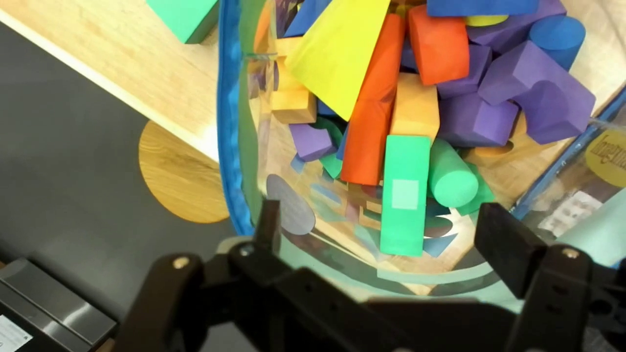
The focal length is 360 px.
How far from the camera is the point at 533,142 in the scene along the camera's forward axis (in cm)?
32.2

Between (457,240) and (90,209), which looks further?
(90,209)

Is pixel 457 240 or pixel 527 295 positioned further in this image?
pixel 457 240

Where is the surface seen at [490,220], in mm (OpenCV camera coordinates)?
(73, 18, 148)

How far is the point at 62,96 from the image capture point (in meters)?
1.77

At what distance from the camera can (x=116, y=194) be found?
1892 millimetres

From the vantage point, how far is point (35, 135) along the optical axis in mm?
1895

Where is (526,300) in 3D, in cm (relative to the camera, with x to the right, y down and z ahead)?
(5.2, 3.0, 8.7)

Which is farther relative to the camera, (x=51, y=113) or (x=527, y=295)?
(x=51, y=113)

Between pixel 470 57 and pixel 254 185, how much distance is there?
21.9 cm

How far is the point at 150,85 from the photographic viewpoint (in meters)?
0.54

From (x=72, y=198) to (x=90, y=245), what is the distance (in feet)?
0.94

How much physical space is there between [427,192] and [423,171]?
0.094 feet

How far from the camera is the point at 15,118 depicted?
1892 millimetres

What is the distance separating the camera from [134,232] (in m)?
1.95

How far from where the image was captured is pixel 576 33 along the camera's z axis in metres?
0.28

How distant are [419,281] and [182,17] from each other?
0.42 meters
